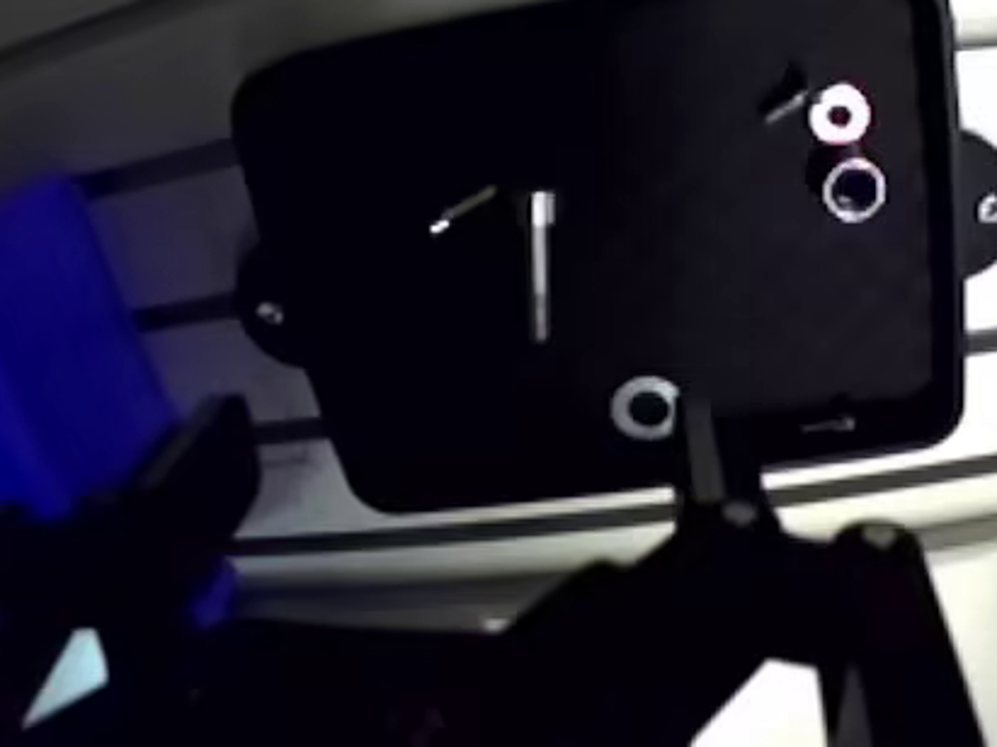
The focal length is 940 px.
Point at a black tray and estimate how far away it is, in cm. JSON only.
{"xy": [595, 95], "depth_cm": 25.3}
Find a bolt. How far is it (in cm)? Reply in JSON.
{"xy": [993, 207], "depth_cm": 25.6}
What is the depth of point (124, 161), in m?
0.27
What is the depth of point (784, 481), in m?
0.31
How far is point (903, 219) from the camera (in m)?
0.27
